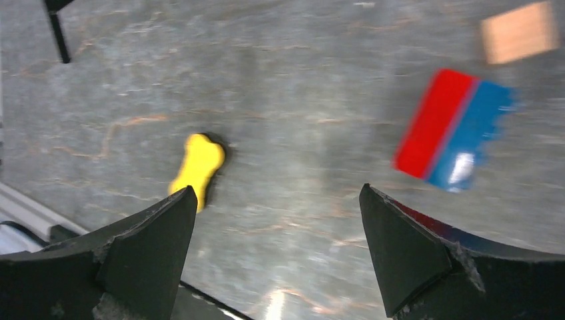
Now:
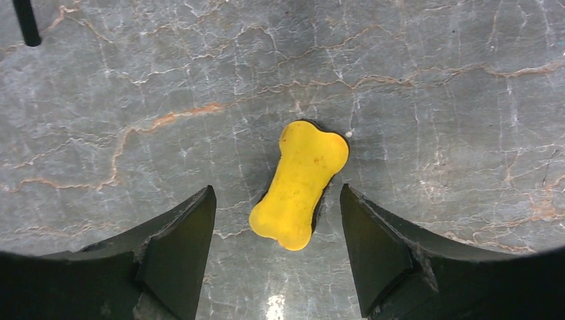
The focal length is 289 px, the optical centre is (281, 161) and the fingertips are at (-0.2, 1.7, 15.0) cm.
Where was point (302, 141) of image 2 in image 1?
[198, 146]
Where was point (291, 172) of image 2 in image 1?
[192, 164]
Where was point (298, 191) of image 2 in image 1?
[195, 177]
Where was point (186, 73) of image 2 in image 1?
[148, 93]
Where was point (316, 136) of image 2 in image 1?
[206, 144]
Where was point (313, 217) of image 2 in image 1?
[205, 195]
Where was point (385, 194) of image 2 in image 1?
[250, 186]
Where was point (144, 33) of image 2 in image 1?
[127, 64]
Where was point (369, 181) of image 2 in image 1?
[242, 177]
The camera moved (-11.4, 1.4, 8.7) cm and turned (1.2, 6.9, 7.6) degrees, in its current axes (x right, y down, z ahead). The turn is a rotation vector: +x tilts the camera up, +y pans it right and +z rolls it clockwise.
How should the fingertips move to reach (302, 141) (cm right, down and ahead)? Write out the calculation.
In image 1: (198, 146)
Lens distortion: small
With the camera's turn undone = (198, 146) rotated by (-1.2, -6.9, -7.6) degrees = (158, 165)
Disparity in x = 158 − 302 = -144 px
Pixels from centre = 158 − 281 = -123 px
Depth = (focal length × move right − pixels from centre × move ahead) ÷ disparity = (289 × (-11.4) − (-123) × 8.7) ÷ (-144) = (-3294.6 − (-1070.1)) ÷ (-144) = -2224.5 ÷ (-144) = 15.4 cm
Right of the camera = (x − centre x) × depth ÷ focal length = (302 − 281) × 15.4 ÷ 289 = 1.1 cm
Down from the camera = (y − centre y) × depth ÷ focal length = (141 − 161) × 15.4 ÷ 289 = -1.1 cm
From the fingertips = (right, down, depth) − fingertips = (1.1, -1.1, 15.4) − (-0.2, 1.7, 15.0) = (1.3, -2.8, 0.4) cm
Between the fingers? no
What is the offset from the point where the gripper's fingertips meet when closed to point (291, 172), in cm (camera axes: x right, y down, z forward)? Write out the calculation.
In image 1: (192, 164)
Lens distortion: small
With the camera's turn undone = (192, 164) rotated by (-1.2, -6.9, -7.6) degrees = (154, 185)
Disparity in x = 154 − 291 = -137 px
Pixels from centre = 154 − 281 = -127 px
Depth = (focal length × move right − pixels from centre × move ahead) ÷ disparity = (289 × (-11.4) − (-127) × 8.7) ÷ (-137) = (-3294.6 − (-1104.9)) ÷ (-137) = -2189.7 ÷ (-137) = 16.0 cm
Right of the camera = (x − centre x) × depth ÷ focal length = (291 − 281) × 16.0 ÷ 289 = 0.6 cm
Down from the camera = (y − centre y) × depth ÷ focal length = (172 − 161) × 16.0 ÷ 289 = 0.6 cm
From the fingertips = (right, down, depth) − fingertips = (0.6, 0.6, 16.0) − (-0.2, 1.7, 15.0) = (0.8, -1.1, 1.0) cm
Between the fingers? maybe
